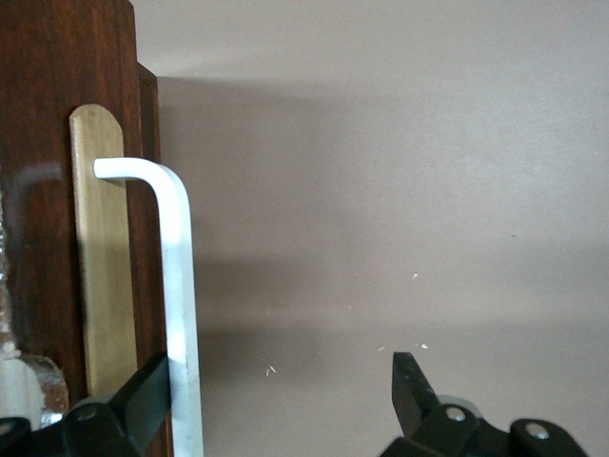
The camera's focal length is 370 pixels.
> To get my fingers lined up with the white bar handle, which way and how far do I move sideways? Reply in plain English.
The left/right gap between the gripper fingers and the white bar handle measures 3.8cm to the left.
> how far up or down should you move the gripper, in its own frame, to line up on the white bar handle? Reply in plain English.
Viewed through the wrist-mounted camera, the white bar handle is displaced vertically from the gripper's boresight by 7.7cm up.
